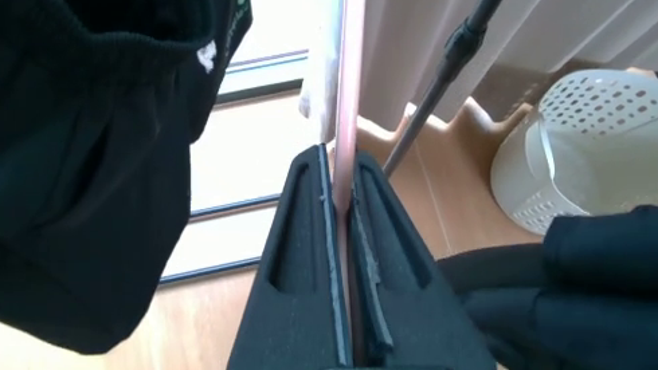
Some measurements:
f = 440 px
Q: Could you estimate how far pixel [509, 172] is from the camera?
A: The depth is 110.9 centimetres.
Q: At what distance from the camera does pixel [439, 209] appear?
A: 121.4 centimetres or so.
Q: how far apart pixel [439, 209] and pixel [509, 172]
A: They're about 20.5 centimetres apart.
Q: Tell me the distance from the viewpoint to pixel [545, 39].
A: Close to 94.6 centimetres.
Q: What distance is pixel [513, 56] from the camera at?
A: Somewhere near 102.0 centimetres.
